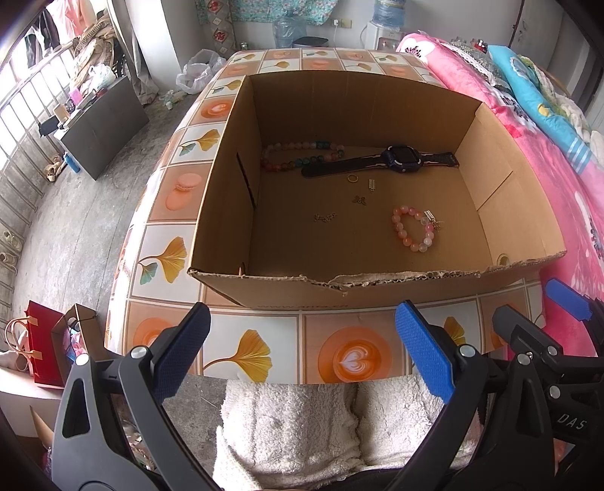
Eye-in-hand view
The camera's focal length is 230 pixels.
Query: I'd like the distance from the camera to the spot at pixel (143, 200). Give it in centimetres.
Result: 26.6 cm.
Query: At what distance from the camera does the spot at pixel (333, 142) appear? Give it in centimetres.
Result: 28.6 cm.
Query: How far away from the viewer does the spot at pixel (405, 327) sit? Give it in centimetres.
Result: 9.6 cm.
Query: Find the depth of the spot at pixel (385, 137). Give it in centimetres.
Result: 27.3 cm.
